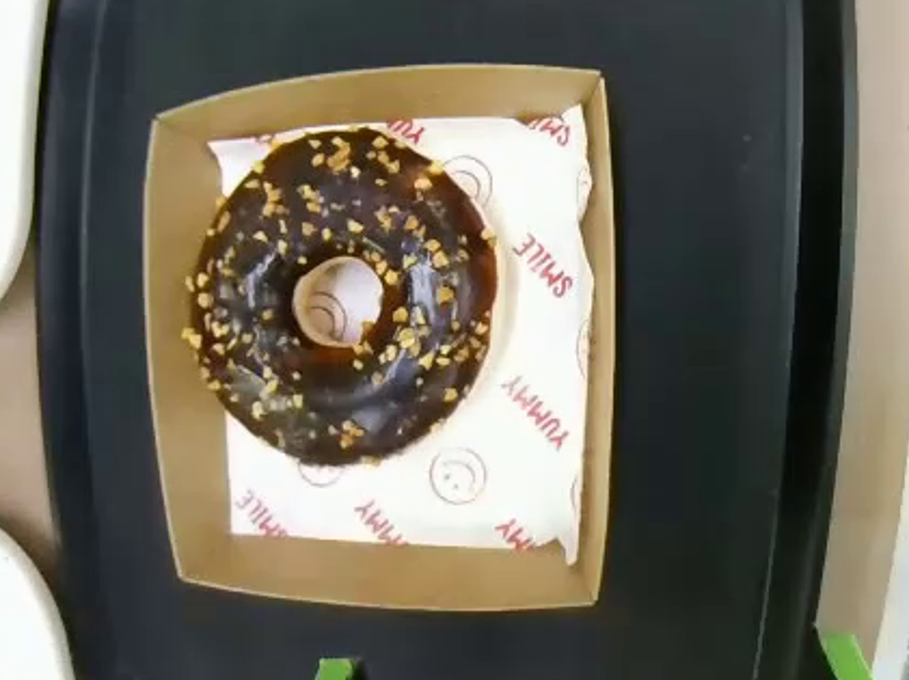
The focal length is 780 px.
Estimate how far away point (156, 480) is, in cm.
25.3
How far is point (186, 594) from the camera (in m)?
0.260
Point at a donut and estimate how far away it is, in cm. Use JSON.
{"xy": [337, 197], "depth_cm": 19.4}
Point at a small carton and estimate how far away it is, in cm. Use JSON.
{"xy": [290, 568], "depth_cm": 23.4}
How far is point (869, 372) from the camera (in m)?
0.221
